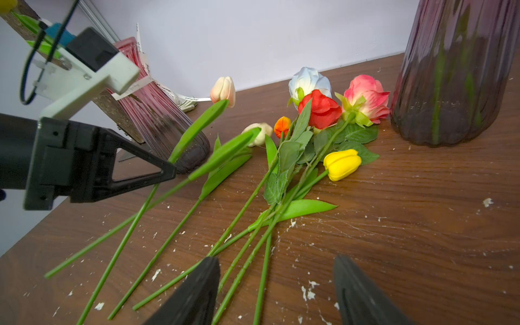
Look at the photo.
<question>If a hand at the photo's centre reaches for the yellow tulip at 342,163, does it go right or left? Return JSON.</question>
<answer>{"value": "right"}</answer>
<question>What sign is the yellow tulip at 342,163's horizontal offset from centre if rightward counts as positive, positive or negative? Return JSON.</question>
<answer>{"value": "positive"}</answer>
